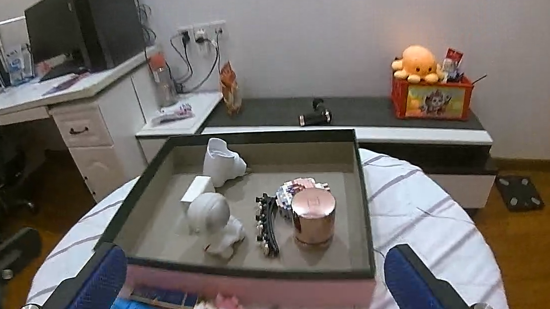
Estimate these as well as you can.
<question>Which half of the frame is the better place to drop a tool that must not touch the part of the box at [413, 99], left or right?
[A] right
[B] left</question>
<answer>B</answer>
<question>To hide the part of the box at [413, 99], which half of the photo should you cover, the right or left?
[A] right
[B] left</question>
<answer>A</answer>
